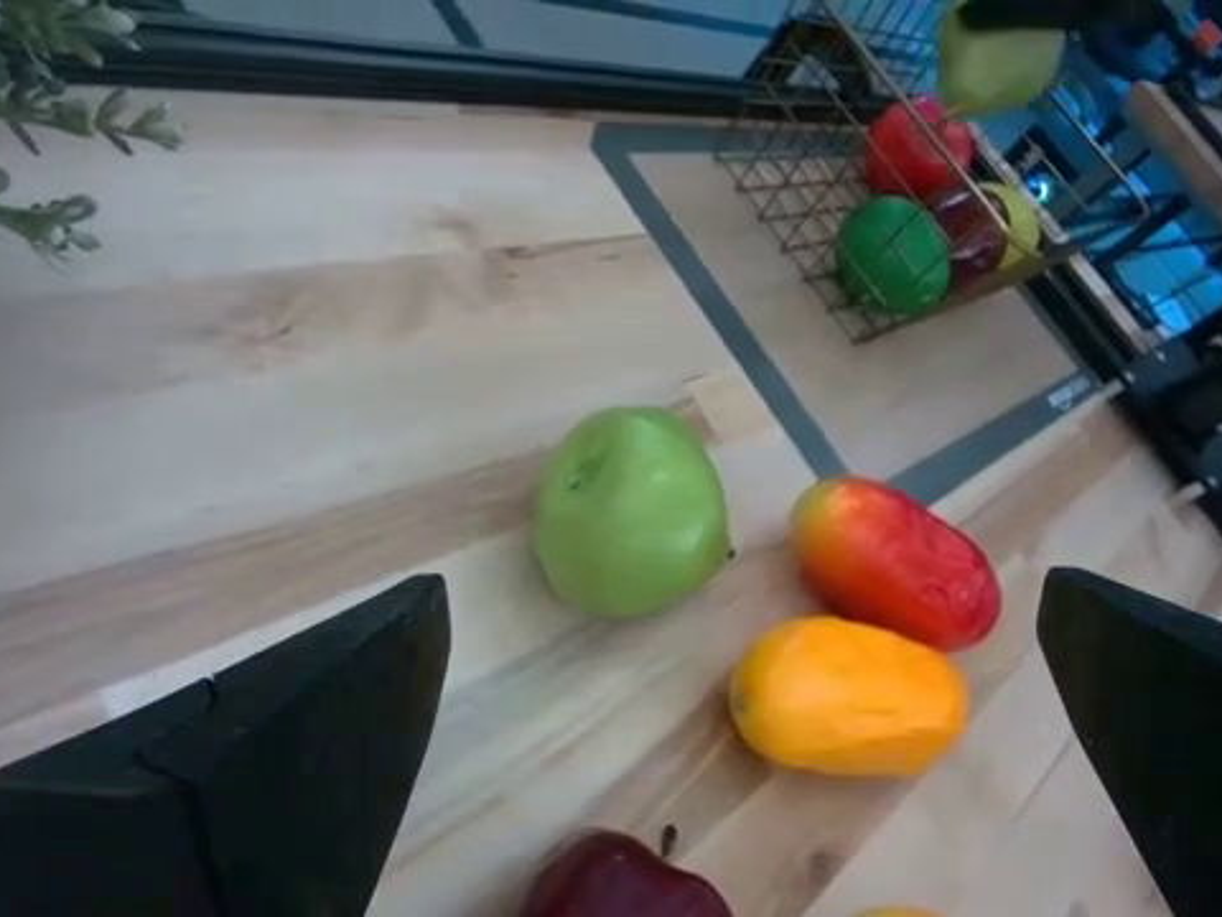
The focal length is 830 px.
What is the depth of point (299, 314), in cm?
31.6
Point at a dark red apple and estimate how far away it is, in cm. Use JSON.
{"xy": [602, 880], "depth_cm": 21.6}
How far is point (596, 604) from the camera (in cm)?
28.8
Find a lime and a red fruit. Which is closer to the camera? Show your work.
Lime: pixel (892, 240), depth ≈ 50.2 cm
Red fruit: pixel (897, 571), depth ≈ 35.3 cm
Compare the depths: 35.3 < 50.2
Closer to the camera: red fruit
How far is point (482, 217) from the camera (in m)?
0.40
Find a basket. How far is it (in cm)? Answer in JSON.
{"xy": [841, 72], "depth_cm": 69.6}
